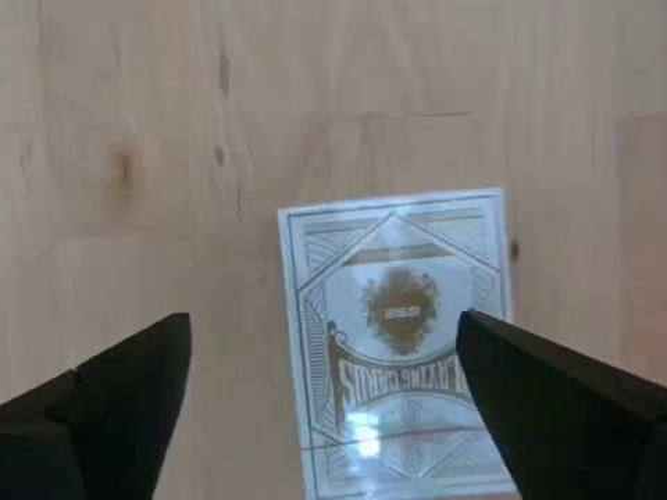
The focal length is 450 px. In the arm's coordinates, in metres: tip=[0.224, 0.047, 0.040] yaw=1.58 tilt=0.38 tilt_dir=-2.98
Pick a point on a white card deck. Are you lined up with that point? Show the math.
White card deck: pixel (396, 259)
Where the gripper would land: (320, 312)
Error right in the picture ≈ 0.025 m
Error up in the picture ≈ 0.017 m
Picture right, in the arm's axes = (cos(yaw), sin(yaw)) = (cos(1.58), sin(1.58)) = (-0.009, 1.000)
Picture up, in the arm's axes = (-sin(yaw), cos(yaw)) = (-1.000, -0.009)
Move = error right × picture right + error up × picture up = 0.025 × (-0.009, 1.000) + 0.017 × (-1.000, -0.009) = (-0.017, 0.025) m
New position = tip + move = (0.224, 0.047) + (-0.017, 0.025) = (0.207, 0.072) m
Distance to move = √((-0.017)² + 0.025²) = 0.030 m
Lined up (within 0.02 m)? 0.030 ≥ 0.02, so no
